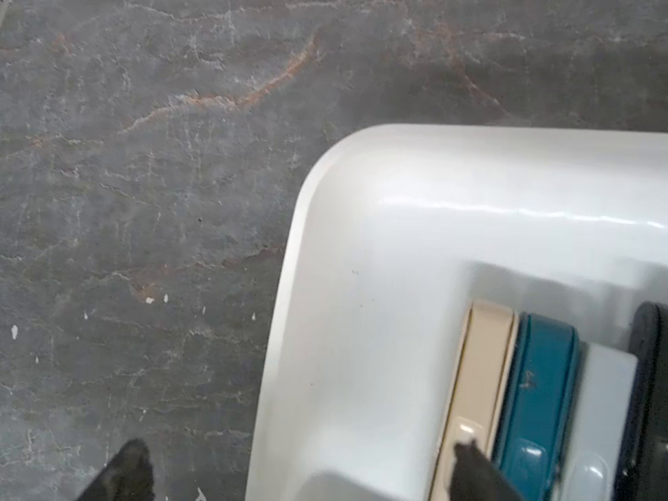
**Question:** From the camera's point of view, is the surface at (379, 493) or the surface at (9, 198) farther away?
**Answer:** The surface at (9, 198) is farther.

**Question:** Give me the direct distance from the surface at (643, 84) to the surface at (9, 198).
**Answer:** It comes to 19 inches.

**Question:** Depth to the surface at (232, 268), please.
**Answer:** Close to 13 inches.

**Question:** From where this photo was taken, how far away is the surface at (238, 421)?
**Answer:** Maybe 12 inches.

